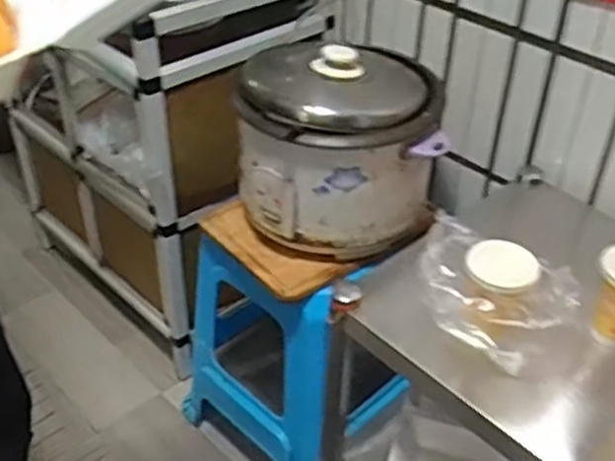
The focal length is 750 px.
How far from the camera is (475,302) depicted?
0.81 m

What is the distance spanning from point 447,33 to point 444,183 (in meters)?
0.26

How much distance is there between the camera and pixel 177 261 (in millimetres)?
1331

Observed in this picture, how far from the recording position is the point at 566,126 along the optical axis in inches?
42.33

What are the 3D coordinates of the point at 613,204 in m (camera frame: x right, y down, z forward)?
(0.440, -0.038, 1.068)

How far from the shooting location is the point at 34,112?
5.268 feet

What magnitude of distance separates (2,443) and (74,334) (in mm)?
460

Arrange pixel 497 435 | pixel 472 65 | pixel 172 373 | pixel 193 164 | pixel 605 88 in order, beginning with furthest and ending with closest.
pixel 172 373 > pixel 193 164 > pixel 472 65 > pixel 605 88 > pixel 497 435

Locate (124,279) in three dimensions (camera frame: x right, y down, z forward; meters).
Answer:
(-0.375, 0.100, 1.544)

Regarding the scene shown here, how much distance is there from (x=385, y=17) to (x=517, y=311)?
640mm

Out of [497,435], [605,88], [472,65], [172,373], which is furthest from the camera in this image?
[172,373]

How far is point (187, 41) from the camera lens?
3.814ft

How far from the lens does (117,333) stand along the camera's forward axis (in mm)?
1686

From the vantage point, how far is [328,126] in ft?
3.19

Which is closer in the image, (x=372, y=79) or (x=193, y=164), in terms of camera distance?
(x=372, y=79)

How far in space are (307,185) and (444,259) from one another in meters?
0.24

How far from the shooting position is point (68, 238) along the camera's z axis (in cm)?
172.2

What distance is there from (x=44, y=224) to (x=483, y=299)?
126.5 cm

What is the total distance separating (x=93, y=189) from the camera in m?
1.47

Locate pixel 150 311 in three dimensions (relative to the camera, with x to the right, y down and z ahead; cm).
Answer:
(-31.7, 16.4, 151.6)

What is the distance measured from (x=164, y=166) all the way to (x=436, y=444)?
1.970ft

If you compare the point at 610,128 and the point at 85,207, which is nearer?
the point at 610,128
